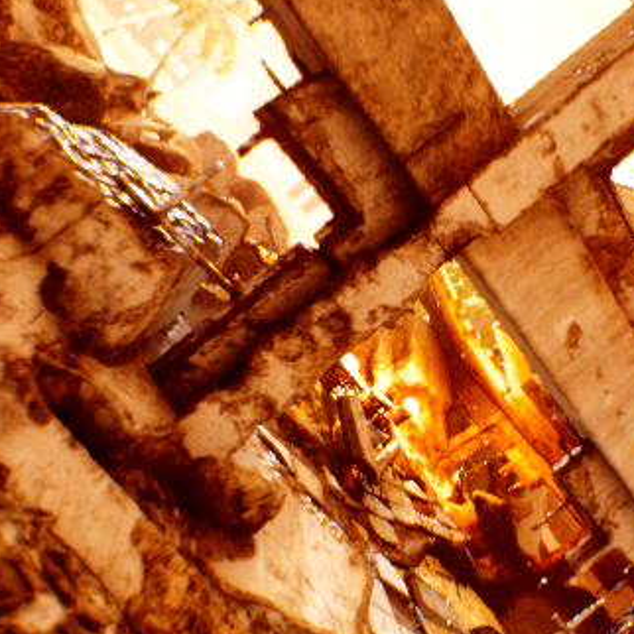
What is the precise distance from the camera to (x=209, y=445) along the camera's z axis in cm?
384

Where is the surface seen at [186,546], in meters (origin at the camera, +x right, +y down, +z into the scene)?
(-0.71, 1.33, 3.80)

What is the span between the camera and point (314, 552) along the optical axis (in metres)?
4.86

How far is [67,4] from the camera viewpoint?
10570 mm

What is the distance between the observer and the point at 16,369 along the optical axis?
10.3ft

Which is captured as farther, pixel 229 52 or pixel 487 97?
pixel 229 52

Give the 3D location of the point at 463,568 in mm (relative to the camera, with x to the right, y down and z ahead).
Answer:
(2387, 4044, 9705)

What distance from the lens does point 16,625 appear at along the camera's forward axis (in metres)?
2.70

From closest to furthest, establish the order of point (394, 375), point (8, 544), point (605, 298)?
point (8, 544) < point (605, 298) < point (394, 375)

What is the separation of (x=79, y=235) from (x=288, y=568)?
8.44 ft

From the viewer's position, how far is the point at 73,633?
9.42 ft

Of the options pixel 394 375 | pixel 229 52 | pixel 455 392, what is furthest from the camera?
pixel 229 52

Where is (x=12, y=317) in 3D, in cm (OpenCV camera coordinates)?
(-132, 2, 317)

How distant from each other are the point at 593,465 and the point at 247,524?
266 cm

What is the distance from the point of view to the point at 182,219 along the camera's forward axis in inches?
160

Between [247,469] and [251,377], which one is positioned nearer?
[251,377]

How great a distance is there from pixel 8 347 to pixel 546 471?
44.9 feet

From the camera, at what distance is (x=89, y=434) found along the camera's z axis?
351 cm

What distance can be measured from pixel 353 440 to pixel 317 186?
19.4ft

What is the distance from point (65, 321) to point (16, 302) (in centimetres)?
25

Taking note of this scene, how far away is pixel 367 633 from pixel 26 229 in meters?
3.73

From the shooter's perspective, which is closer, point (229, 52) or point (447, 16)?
point (447, 16)

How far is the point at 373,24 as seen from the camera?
127 inches
